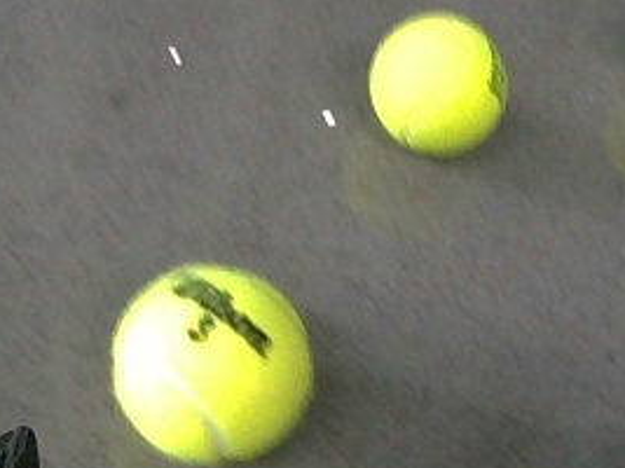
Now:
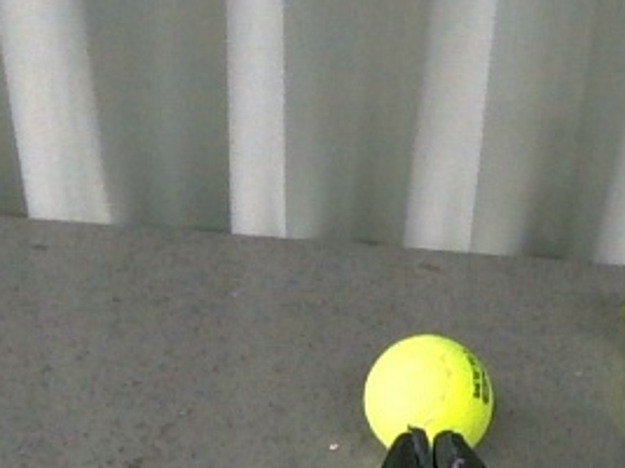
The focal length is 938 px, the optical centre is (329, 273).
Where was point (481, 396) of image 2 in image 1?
[495, 90]
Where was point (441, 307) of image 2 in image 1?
[461, 2]
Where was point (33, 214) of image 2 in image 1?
out of view
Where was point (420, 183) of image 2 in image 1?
out of view
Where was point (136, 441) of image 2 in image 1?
[123, 73]
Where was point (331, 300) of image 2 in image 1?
out of view
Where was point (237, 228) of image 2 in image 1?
out of view
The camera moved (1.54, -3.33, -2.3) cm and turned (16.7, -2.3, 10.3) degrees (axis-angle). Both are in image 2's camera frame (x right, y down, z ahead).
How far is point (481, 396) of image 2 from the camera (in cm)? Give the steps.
Match in image 1: (495, 90)
Lens distortion: small
Corrected for the turn = (495, 90) rotated by (-16.7, 2.3, -10.3) degrees = (520, 334)
Disparity in y = 334 - 396 = -62 px
Pixels from centre = 334 - 273 = 61 px
Depth = (focal length * move down - pixels from centre * move ahead) / disparity = (938 * (-3.33) - 61 * (-2.3)) / (-62) = (-3123.54 - (-140.3)) / (-62) = -2983.24 / (-62) = 48.1 cm
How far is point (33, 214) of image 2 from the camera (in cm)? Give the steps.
Match in image 1: out of view, so can't triangulate
Depth ≈ 71.9 cm
